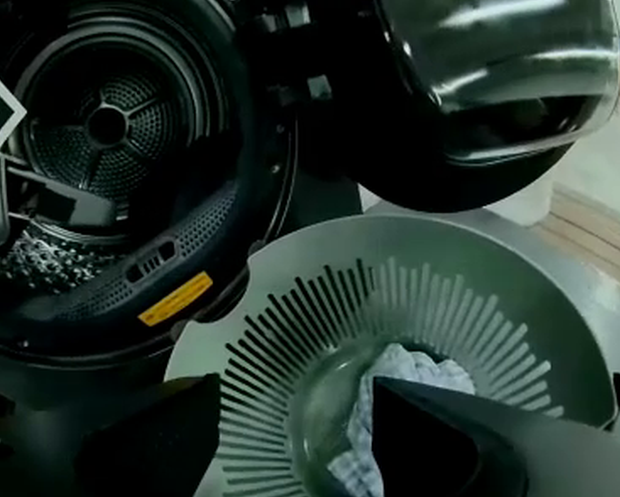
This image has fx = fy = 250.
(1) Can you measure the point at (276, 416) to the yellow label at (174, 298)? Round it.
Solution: 23 cm
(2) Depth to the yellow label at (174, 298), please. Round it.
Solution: 29 cm
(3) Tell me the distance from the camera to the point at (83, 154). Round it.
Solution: 47 cm
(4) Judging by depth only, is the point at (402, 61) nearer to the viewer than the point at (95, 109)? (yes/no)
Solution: yes
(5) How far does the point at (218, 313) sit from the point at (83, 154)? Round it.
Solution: 55 cm
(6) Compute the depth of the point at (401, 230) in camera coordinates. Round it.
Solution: 26 cm
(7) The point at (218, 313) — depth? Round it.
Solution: 31 cm
